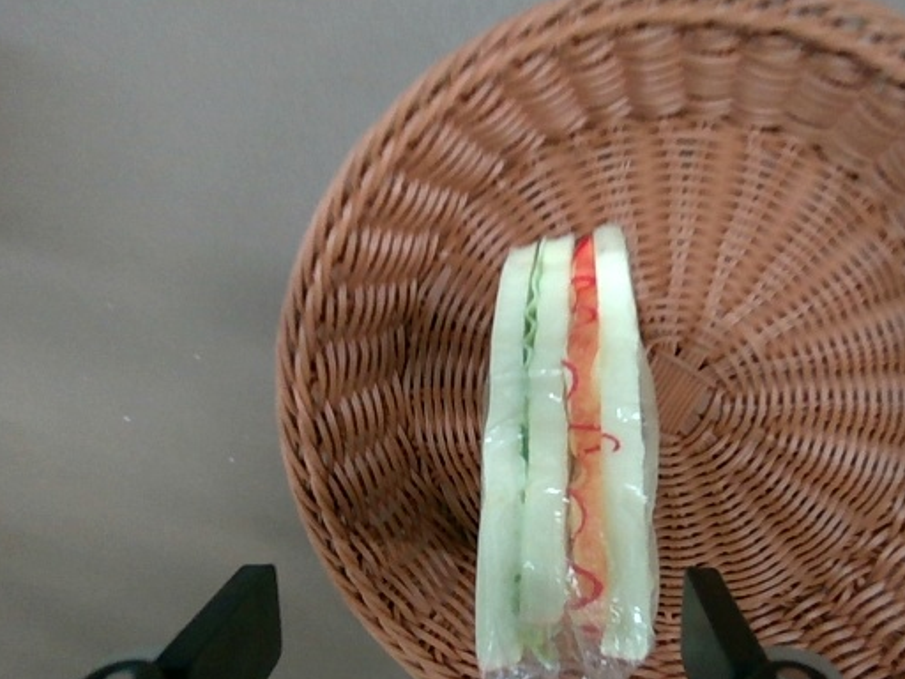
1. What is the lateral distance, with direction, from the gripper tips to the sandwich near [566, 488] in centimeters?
Right by 2 centimeters
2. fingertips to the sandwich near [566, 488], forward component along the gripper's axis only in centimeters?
About 4 centimeters
